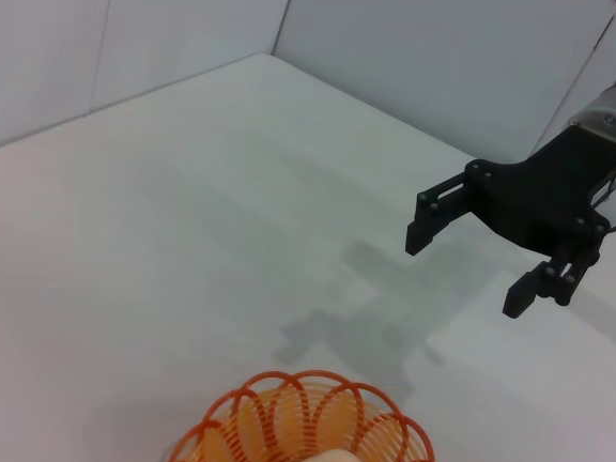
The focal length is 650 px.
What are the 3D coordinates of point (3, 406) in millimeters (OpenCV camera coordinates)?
(-162, 94, 349)

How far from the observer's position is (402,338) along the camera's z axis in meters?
0.52

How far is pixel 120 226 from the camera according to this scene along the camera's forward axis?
1.654 ft

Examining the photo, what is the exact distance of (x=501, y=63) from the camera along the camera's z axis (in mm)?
803

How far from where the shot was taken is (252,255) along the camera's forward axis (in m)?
0.54

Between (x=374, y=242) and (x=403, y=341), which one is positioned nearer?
(x=403, y=341)

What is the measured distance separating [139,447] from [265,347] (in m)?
0.12

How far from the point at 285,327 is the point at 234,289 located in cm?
5.0

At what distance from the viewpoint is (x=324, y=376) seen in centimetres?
43.0

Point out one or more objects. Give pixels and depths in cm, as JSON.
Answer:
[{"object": "basket", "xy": [305, 443], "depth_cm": 38.7}, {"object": "white table", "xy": [185, 216], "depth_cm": 54.5}]

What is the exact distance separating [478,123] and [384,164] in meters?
0.16

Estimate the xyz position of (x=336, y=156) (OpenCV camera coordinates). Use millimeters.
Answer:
(32, -84, 739)

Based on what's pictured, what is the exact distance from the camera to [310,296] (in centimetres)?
51.8

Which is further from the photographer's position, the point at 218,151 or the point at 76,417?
the point at 218,151

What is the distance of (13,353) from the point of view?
1.238 ft

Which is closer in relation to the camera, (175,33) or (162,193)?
(162,193)

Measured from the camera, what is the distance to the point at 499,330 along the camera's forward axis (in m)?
0.57

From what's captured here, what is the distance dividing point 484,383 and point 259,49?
565mm
